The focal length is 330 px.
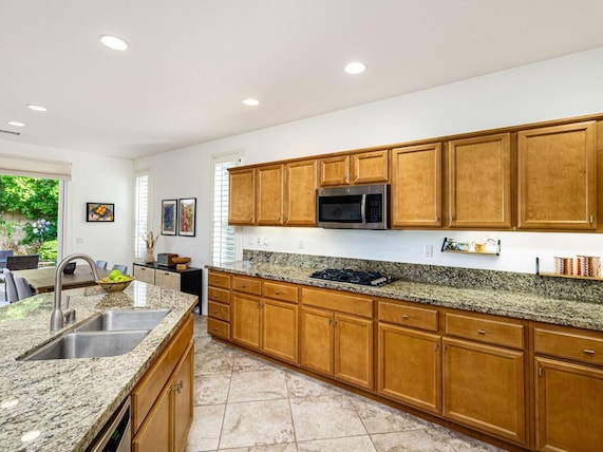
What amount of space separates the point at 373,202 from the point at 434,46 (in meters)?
1.25

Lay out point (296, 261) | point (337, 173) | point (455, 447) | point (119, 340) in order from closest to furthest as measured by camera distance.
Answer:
point (119, 340) → point (455, 447) → point (337, 173) → point (296, 261)

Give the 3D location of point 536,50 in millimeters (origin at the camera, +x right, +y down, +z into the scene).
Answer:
(1686, -1257, 2355)

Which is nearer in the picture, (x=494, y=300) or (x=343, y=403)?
(x=494, y=300)

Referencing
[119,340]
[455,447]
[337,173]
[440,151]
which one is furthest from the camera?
[337,173]

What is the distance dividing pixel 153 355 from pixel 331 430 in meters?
1.57

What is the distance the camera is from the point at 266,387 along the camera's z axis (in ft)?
9.89

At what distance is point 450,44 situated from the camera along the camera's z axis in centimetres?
230

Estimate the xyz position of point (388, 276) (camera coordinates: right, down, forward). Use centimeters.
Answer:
(82, 47, 315)

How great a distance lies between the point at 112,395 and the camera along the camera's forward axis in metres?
1.10

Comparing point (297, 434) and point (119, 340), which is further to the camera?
point (297, 434)

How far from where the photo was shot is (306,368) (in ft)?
10.3

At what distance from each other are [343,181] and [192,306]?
69.8 inches

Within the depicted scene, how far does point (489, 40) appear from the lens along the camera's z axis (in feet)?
7.35

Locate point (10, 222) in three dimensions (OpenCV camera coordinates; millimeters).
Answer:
(-4478, -56, 5243)

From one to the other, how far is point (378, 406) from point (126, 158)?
6.13 metres

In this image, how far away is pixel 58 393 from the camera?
1.11 meters

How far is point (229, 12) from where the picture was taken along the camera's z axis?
77.8 inches

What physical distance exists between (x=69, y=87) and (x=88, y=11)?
1.43m

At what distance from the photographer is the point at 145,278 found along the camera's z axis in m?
5.53

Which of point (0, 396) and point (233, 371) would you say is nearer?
point (0, 396)

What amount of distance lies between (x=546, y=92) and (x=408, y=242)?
157cm

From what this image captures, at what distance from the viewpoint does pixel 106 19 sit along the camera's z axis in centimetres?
207
